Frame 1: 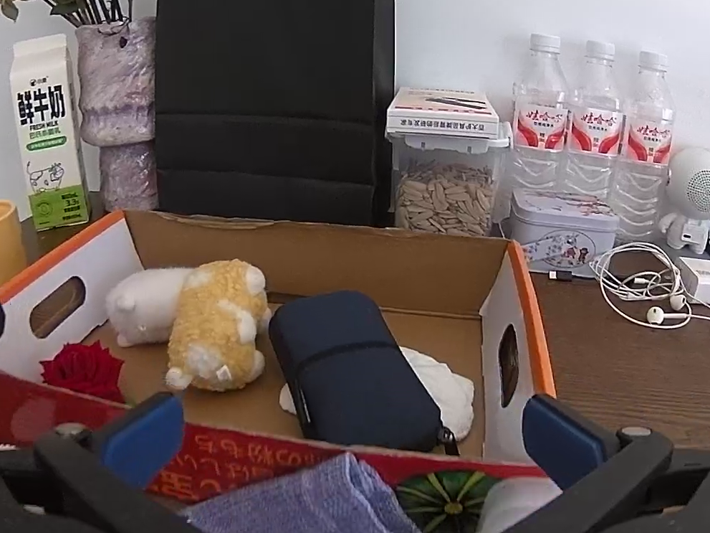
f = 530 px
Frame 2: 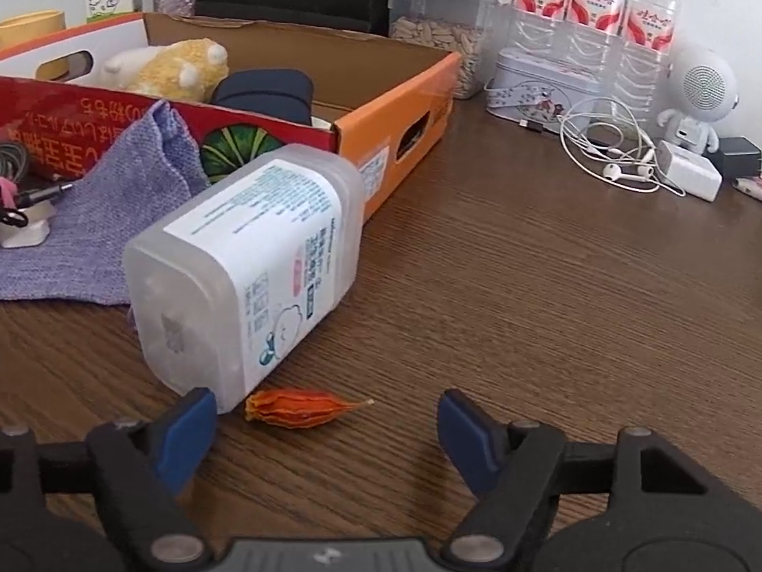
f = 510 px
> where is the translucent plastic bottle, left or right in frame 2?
Left
